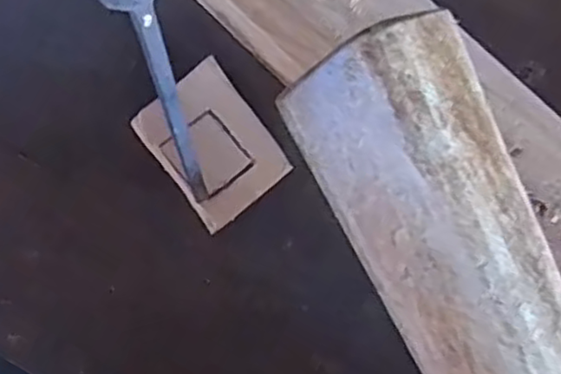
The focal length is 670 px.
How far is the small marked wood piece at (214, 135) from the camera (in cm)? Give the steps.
Edges: (177, 82), (262, 196)
Real size ≈ 6.0 cm
Size in pixels = √((262 - 177)² + (196 - 82)²) = 142 px
Depth = focal length × real size / size in pixels = 670 × 6.0 / 142 = 28.3 cm
